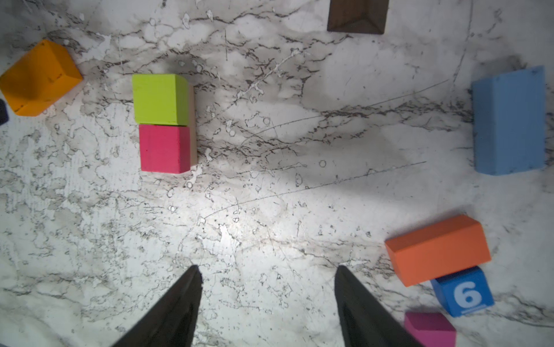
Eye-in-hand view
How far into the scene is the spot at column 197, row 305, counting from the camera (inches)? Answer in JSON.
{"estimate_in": 3.5}
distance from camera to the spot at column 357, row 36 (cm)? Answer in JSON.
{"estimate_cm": 13.6}
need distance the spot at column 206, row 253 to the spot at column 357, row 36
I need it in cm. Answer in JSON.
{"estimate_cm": 20.2}
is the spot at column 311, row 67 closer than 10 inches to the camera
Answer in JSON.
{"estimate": true}
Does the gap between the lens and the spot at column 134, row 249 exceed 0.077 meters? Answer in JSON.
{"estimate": true}
